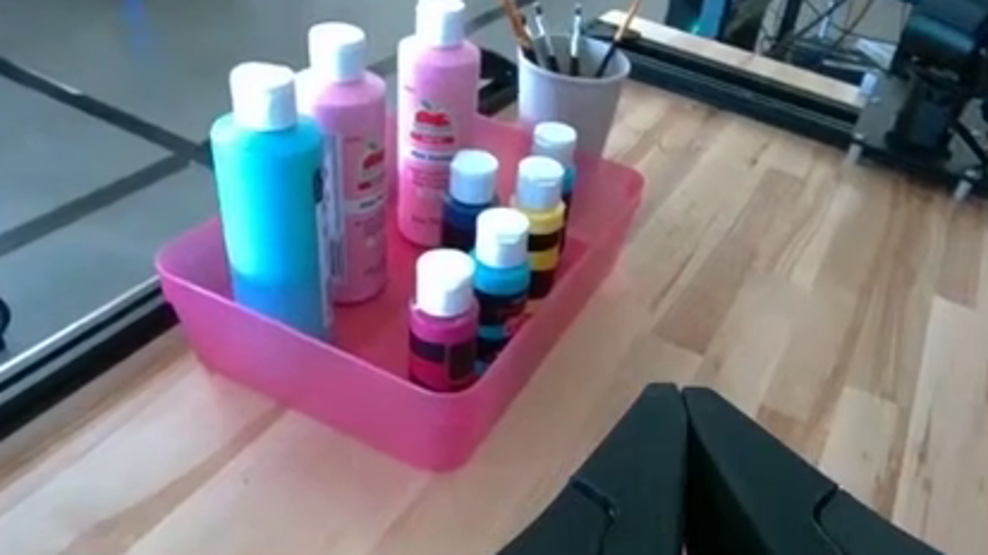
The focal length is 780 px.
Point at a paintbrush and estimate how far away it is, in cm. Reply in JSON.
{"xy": [606, 65], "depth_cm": 59.1}
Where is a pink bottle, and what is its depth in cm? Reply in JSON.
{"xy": [345, 92], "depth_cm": 40.4}
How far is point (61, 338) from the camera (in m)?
0.404
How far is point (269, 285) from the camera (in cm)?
39.3
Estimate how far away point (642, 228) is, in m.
0.606
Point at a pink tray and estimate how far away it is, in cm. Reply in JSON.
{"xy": [340, 381], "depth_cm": 37.2}
